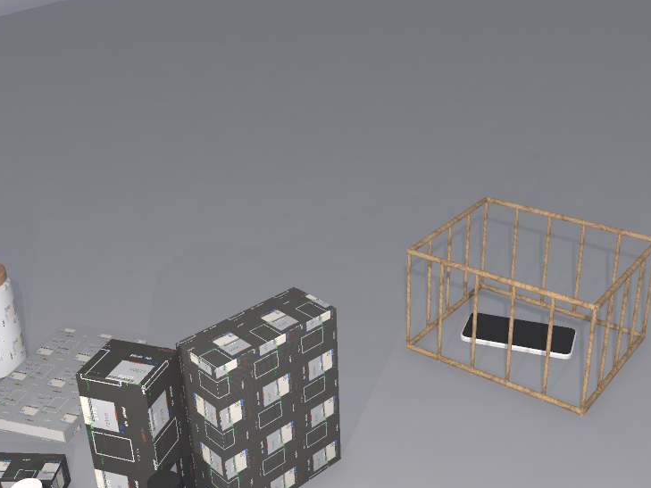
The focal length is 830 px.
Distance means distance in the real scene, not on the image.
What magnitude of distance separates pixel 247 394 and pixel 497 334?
18.76 inches

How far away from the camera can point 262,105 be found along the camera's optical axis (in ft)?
7.290

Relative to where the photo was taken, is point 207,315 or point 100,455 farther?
point 207,315

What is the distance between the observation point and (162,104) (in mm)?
2261

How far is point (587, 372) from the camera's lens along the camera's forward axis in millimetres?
978

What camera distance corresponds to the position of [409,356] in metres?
1.133

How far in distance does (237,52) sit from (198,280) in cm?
161.2

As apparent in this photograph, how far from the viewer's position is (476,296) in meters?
1.039

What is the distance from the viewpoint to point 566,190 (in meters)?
1.634

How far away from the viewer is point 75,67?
2679 millimetres

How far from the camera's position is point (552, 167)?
5.736 ft

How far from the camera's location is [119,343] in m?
0.805

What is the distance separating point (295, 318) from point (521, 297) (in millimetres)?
524

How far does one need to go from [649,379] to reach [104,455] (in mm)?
687

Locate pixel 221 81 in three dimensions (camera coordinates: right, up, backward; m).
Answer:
(-0.311, 0.483, -2.459)

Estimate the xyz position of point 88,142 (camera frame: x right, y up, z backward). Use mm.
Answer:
(-572, 246, -1996)

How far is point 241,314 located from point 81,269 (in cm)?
63.3

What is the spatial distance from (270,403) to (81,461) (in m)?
0.277

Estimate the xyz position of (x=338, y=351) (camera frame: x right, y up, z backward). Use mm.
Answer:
(19, -149, -1150)
